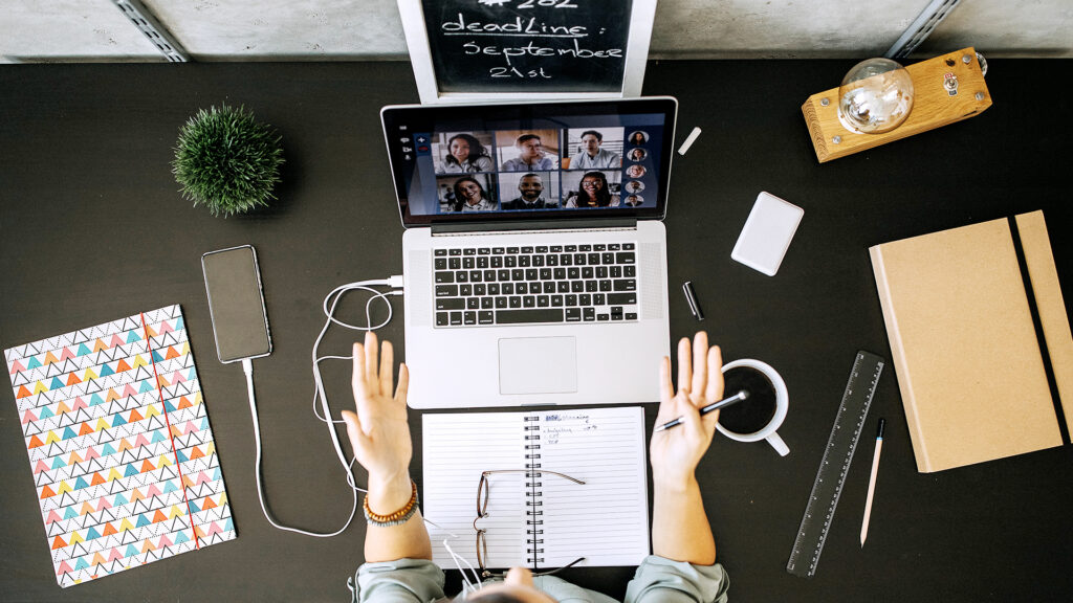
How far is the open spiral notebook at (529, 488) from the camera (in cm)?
111.1
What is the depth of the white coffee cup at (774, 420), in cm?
109.1
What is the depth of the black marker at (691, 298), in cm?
113.5
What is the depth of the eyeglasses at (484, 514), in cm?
110.3
